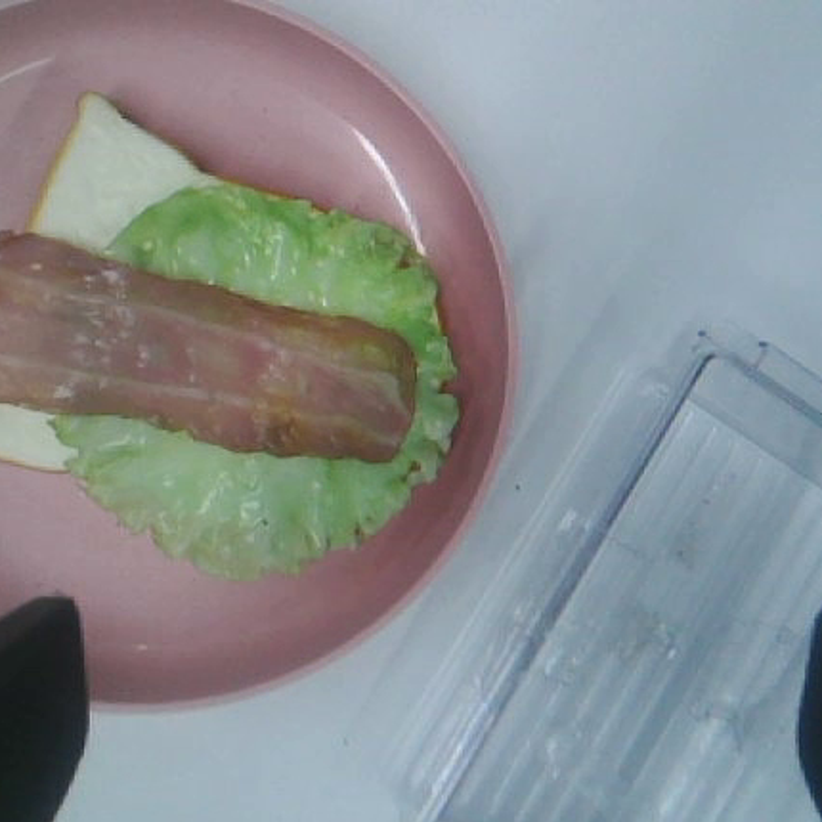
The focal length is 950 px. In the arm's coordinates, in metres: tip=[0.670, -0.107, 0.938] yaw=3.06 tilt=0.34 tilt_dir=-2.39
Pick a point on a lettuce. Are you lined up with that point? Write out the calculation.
Lettuce: pixel (243, 515)
Where the gripper would land: (307, 465)
Gap right in the image ≈ -0.018 m
Gap up in the image ≈ -0.015 m
Image right, in the arm's axes = (cos(yaw), sin(yaw)) = (cos(3.06), sin(3.06)) = (-0.997, 0.082)
Image up, in the arm's axes = (-sin(yaw), cos(yaw)) = (-0.082, -0.997)
Move = gap right × image right + gap up × image up = -0.018 × (-0.997, 0.082) + (-0.015) × (-0.082, -0.997) = (0.019, 0.013) m
Target = tip + move = (0.670, -0.107) + (0.019, 0.013) = (0.689, -0.094) m
Distance to move = √(0.019² + 0.013²) = 0.023 m
Lined up (within 0.02 m)? 0.023 ≥ 0.02, so no
